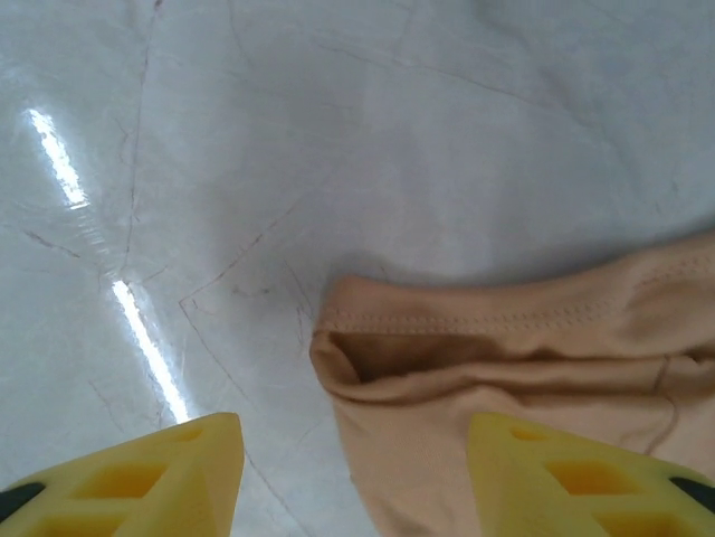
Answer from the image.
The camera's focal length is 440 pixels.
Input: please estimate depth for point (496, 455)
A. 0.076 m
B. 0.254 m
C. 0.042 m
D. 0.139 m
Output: A. 0.076 m
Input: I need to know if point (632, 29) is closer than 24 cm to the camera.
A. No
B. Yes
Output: B. Yes
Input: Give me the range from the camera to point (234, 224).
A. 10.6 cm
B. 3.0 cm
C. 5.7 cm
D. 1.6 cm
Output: A. 10.6 cm
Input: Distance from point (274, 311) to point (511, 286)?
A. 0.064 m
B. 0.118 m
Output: A. 0.064 m
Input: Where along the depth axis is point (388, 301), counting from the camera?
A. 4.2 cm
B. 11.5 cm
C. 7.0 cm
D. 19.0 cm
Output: B. 11.5 cm
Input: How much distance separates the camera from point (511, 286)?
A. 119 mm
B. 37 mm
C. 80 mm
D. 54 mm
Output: A. 119 mm
